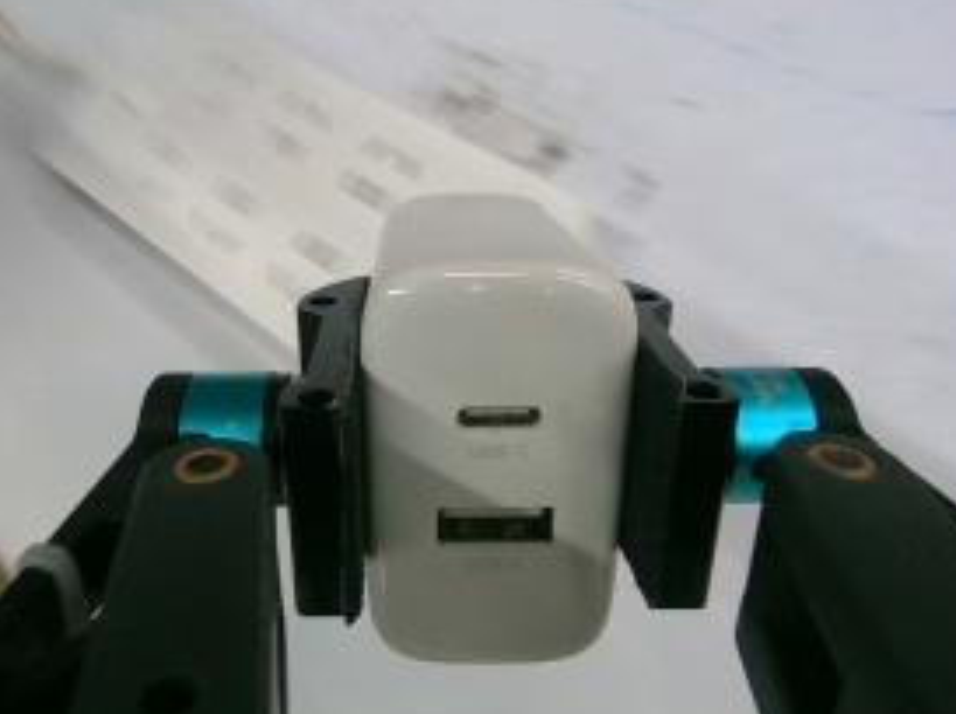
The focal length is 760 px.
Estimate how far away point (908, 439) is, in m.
0.200
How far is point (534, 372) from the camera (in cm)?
8.9
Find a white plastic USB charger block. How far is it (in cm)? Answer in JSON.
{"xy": [499, 323], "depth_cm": 8.7}
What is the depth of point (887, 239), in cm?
21.7
